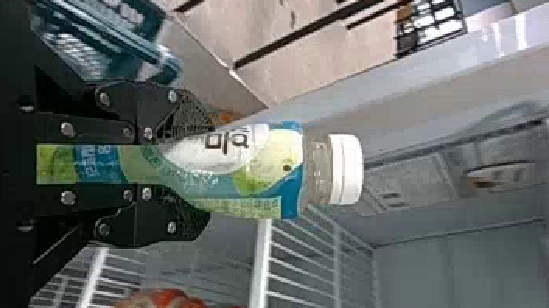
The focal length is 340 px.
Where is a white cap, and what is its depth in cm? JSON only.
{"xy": [344, 143], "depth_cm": 14.6}
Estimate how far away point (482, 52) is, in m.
0.259
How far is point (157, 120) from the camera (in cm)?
14.0
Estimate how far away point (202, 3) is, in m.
1.281
